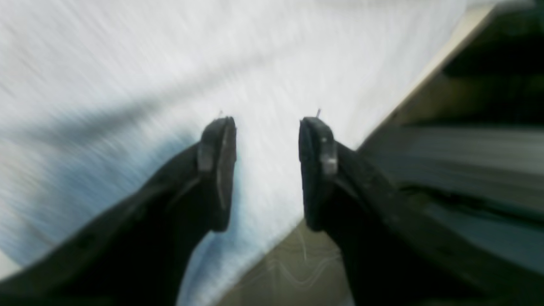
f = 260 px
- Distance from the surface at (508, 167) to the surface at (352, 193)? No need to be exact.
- It's about 0.28m.
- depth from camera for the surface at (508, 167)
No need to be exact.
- Estimated at 0.26m.
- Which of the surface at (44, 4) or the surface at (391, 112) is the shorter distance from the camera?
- The surface at (44, 4) is in front.
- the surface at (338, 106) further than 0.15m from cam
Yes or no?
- yes
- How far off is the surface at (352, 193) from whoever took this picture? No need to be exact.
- Roughly 0.07m.
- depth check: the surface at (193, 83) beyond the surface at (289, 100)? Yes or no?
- no
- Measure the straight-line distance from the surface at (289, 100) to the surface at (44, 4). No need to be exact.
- Approximately 0.16m.
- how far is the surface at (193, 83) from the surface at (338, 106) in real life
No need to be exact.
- Straight line: 0.13m.
